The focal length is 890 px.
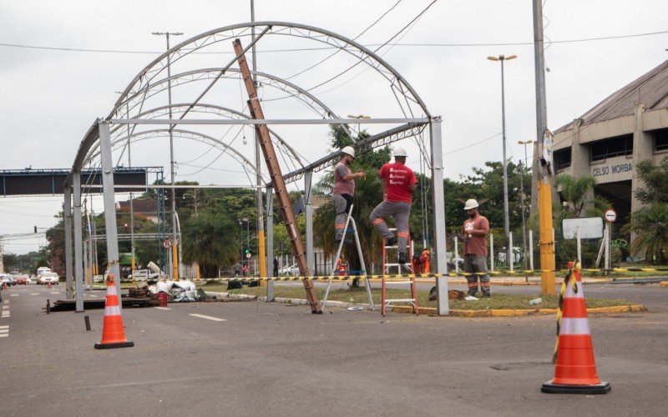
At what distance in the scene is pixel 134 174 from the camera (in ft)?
169

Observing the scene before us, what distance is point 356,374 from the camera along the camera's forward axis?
8.13m

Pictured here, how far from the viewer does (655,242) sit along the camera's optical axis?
39844 millimetres

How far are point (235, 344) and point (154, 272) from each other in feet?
150

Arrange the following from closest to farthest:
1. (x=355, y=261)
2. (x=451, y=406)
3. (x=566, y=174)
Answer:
(x=451, y=406) → (x=355, y=261) → (x=566, y=174)

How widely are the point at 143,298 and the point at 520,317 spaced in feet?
42.1

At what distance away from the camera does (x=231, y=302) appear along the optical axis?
27078 millimetres

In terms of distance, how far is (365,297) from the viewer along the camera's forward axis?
2231cm

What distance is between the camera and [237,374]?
8.30 metres

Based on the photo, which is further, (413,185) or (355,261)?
(355,261)

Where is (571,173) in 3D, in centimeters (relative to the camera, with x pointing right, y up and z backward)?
(1600, 239, -5984)

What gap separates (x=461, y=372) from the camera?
8023mm

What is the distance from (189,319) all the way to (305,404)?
10840 millimetres

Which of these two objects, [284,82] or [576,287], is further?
[284,82]

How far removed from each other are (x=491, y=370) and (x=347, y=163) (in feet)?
31.1

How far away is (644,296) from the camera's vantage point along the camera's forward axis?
1956 cm

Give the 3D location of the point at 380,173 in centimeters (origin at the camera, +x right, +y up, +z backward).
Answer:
(85, 63, -1625)

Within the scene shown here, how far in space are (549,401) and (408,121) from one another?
10445 millimetres

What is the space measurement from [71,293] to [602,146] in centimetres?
4221

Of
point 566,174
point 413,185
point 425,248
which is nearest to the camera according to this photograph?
point 413,185

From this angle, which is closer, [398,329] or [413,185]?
[398,329]

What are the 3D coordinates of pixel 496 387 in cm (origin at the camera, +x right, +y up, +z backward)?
(130, -143, -709)

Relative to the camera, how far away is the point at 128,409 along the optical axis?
21.9ft
